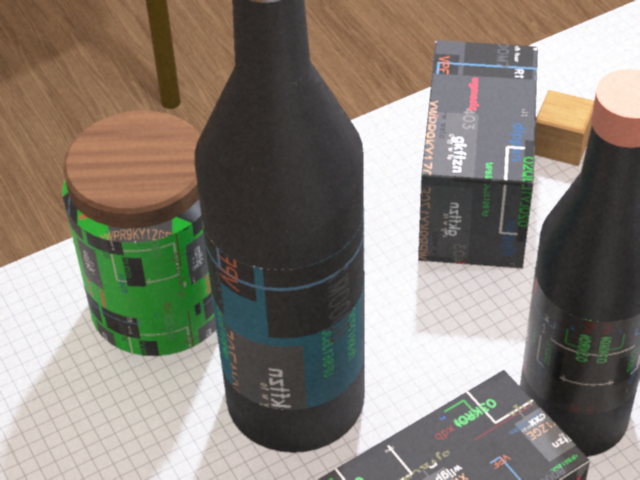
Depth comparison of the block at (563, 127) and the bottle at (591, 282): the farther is the block.
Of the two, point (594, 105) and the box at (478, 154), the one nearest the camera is point (594, 105).
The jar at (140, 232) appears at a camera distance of 716 mm.
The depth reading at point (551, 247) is 650 mm.
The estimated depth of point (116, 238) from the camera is 717 mm.
